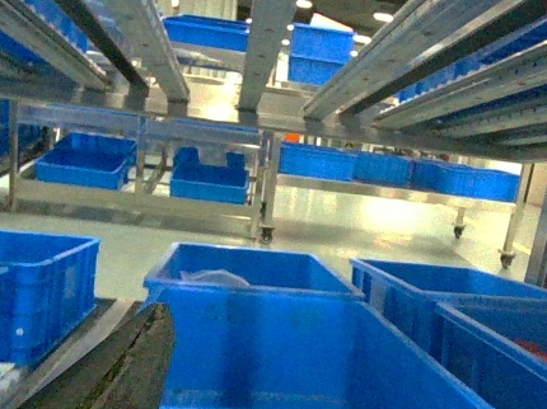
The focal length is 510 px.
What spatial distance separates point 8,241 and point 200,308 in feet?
1.979

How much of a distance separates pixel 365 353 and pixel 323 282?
0.338 metres

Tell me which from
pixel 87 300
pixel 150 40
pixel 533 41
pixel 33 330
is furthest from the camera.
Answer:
pixel 87 300

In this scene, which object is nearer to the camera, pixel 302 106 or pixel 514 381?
pixel 514 381

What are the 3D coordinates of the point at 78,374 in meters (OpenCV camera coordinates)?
(-0.030, 0.026, 0.080)

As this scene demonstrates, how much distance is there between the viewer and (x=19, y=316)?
0.810 meters

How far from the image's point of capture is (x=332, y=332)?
788 millimetres

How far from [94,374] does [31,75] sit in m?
1.163

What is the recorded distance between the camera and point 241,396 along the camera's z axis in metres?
0.783

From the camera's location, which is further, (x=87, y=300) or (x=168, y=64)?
(x=87, y=300)

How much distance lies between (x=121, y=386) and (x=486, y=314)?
34.16 inches

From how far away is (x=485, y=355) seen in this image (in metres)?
0.660

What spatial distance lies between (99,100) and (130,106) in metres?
0.062

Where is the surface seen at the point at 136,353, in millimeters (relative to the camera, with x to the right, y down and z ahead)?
(-22, 25, 84)

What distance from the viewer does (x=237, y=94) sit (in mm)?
1151

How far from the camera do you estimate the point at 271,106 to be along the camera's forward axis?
115.8 cm

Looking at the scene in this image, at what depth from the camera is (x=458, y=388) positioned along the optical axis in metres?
0.447

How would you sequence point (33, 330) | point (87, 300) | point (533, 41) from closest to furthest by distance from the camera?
point (533, 41)
point (33, 330)
point (87, 300)

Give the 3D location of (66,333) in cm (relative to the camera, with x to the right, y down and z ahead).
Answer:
(-39.0, 24.7, 98.7)

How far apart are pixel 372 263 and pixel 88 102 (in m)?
0.750

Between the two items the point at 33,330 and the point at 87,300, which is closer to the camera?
the point at 33,330

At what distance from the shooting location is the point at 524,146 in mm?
1166

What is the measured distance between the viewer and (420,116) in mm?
957
